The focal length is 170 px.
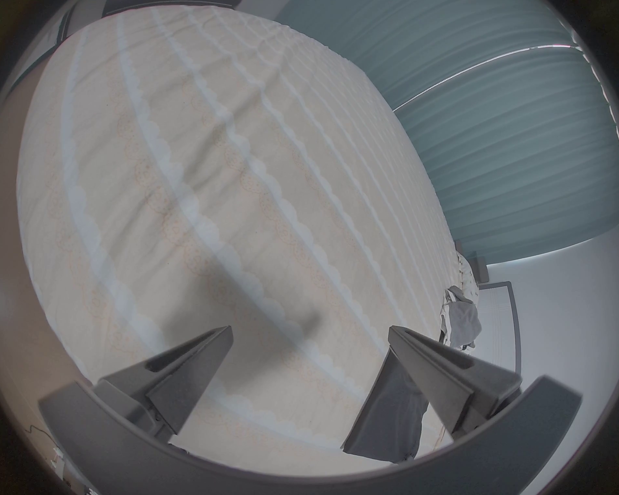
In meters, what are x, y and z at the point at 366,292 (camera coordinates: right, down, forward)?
(0.078, 0.062, 0.221)

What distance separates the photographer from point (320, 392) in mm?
141

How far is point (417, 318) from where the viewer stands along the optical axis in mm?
326

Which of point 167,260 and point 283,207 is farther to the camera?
point 283,207

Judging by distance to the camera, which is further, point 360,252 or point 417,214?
point 417,214

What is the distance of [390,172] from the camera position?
1.285ft

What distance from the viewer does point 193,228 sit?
10.9cm

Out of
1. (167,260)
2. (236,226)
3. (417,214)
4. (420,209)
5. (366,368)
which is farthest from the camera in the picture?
(420,209)

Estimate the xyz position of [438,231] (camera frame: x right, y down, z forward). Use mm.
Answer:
(619, -75, 689)

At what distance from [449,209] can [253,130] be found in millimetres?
1739

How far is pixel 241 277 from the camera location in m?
0.12

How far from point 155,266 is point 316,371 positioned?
165 mm

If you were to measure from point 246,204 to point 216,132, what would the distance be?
82 millimetres

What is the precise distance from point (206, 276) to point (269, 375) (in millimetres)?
95

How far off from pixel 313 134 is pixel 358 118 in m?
0.25

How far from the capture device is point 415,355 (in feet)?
0.20

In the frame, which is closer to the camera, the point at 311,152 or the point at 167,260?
the point at 167,260

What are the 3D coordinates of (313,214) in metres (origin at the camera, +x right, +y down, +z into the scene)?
(0.004, -0.037, 0.188)

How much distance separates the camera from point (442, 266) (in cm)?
59.9

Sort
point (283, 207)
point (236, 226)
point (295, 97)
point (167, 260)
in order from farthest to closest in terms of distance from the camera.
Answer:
point (295, 97) → point (283, 207) → point (236, 226) → point (167, 260)

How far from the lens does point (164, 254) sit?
0.09m

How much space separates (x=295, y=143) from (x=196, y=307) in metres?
0.21

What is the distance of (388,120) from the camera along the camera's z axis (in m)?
0.61
